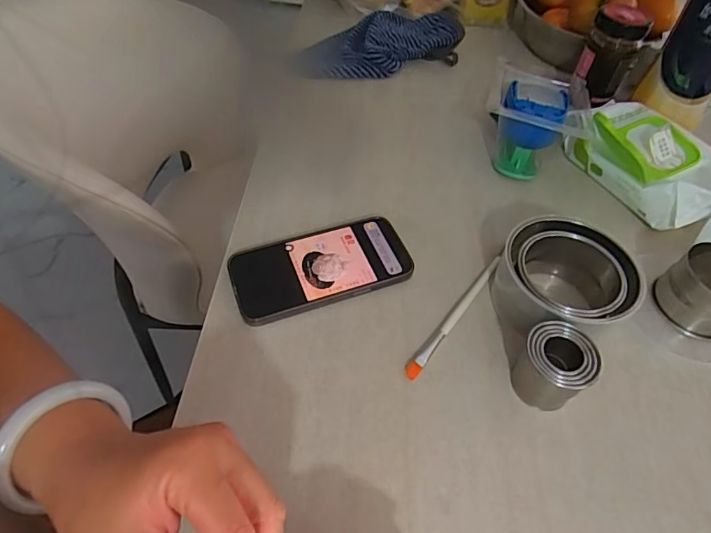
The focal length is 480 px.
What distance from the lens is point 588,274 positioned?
0.432 meters

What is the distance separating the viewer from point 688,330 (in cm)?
42.3

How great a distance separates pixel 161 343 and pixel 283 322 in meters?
0.524

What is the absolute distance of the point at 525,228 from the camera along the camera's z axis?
42.0 cm

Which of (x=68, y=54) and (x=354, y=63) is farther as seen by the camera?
(x=68, y=54)

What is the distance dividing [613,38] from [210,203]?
0.821 m

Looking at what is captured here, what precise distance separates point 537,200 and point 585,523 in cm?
33.2

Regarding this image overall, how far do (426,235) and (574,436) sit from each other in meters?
0.222

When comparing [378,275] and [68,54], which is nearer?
[378,275]

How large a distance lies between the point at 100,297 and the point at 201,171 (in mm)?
645

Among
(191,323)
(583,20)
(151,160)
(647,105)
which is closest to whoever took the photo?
(647,105)

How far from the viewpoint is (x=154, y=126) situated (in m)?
0.939

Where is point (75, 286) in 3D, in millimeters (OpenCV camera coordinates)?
(-813, 57, 1410)

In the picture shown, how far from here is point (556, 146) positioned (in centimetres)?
55.2

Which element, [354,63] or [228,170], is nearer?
[354,63]

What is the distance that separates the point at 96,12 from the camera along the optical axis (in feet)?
2.654

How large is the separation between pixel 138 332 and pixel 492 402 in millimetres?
666

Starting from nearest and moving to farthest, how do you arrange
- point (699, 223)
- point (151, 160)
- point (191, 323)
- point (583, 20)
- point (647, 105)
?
point (699, 223) → point (647, 105) → point (583, 20) → point (191, 323) → point (151, 160)

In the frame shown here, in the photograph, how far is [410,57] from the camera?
0.673 meters

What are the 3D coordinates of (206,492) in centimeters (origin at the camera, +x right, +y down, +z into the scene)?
(-6.9, 10.5, 22.2)

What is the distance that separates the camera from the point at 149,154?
0.972 m

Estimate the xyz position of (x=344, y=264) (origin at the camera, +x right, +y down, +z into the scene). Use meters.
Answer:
(-0.010, -0.002, 0.435)

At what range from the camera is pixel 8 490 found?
268 mm
